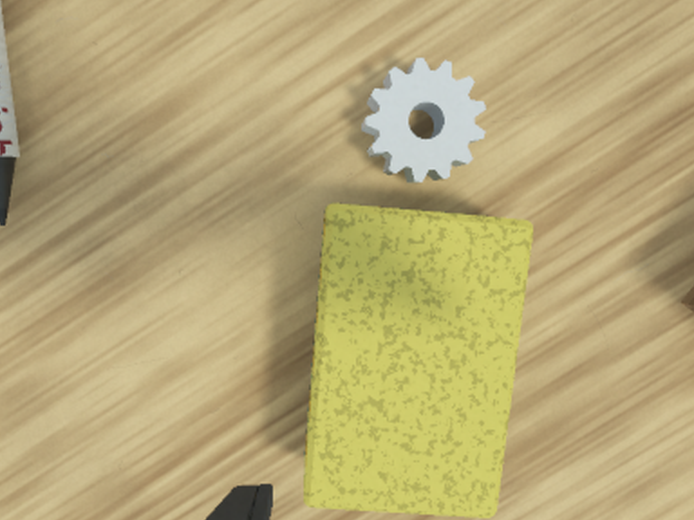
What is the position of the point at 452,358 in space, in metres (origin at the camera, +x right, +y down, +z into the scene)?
(0.031, 0.029, 0.182)

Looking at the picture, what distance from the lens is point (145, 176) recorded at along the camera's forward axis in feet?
0.682

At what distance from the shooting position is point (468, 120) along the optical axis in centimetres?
19.5

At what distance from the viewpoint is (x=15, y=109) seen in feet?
0.668

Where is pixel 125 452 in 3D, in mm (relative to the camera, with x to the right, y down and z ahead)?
(-79, 69, 217)

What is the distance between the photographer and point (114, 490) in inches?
8.57

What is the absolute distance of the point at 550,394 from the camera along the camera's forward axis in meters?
0.223

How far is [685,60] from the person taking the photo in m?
0.214

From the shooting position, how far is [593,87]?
0.699 ft

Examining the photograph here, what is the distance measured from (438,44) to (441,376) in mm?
109

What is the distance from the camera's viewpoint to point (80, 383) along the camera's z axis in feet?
0.700

